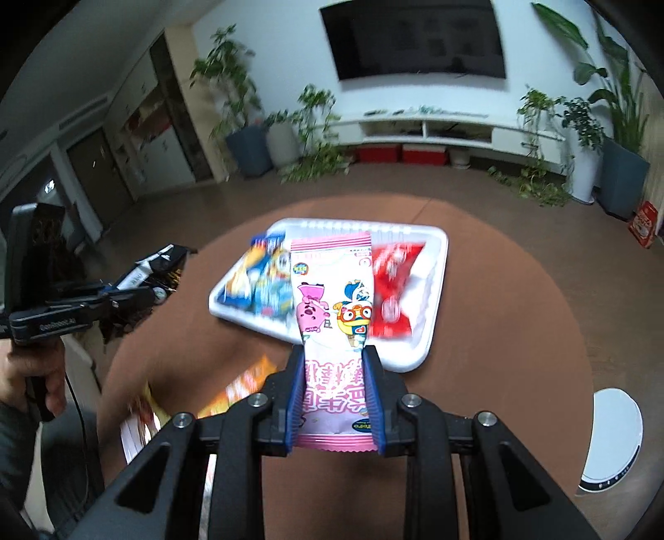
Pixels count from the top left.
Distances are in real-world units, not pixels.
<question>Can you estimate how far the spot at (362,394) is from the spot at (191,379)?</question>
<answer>Approximately 257 millimeters.</answer>
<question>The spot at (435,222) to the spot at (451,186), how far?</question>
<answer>Approximately 1413 millimeters.</answer>
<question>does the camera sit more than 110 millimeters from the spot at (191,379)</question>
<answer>Yes.</answer>
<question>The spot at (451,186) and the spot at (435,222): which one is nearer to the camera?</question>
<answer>The spot at (435,222).</answer>
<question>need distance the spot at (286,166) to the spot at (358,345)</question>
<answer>Approximately 2539 millimeters.</answer>
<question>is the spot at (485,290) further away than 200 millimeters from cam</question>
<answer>Yes.</answer>
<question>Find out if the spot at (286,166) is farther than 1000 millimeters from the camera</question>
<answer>Yes.</answer>
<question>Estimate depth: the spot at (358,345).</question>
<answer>Approximately 124 millimeters.</answer>
